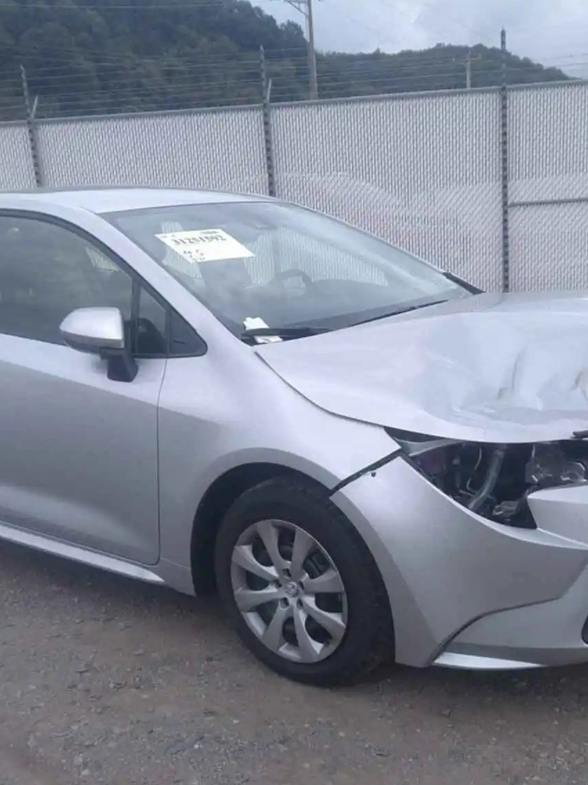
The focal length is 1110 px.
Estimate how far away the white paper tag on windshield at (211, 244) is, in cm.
432.0
